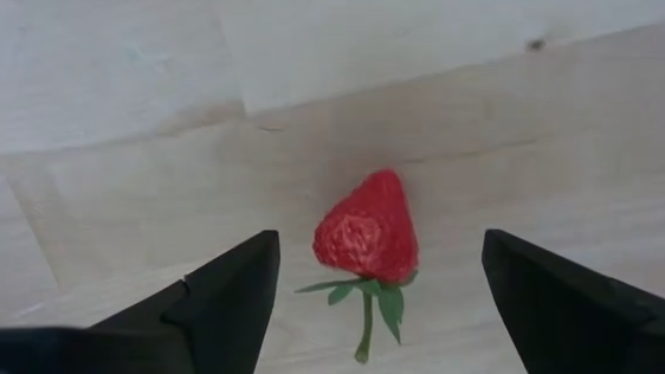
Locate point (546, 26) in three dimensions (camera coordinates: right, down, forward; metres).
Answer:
(0.063, -0.047, 0.109)

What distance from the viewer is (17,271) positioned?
154mm

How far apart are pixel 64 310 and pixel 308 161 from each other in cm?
11.9

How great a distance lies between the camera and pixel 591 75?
11.2 cm

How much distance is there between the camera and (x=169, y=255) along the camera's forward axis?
14.5 centimetres

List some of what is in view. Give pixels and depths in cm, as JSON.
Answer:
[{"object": "small red strawberry", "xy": [367, 224], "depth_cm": 10.7}]

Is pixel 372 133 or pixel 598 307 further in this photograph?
pixel 372 133

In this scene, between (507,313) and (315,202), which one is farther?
(315,202)

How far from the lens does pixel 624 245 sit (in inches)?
4.99

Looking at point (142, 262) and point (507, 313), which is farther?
point (142, 262)

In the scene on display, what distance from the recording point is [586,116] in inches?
4.55

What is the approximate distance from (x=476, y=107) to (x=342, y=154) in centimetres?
4.5

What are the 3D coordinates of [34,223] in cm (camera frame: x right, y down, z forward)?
(-11.1, 1.3, 14.6)

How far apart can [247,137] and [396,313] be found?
8.2 centimetres

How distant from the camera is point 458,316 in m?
0.141

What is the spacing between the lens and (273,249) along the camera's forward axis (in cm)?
10.0

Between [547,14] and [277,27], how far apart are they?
0.263ft

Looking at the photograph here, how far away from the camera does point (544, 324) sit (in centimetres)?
7.7
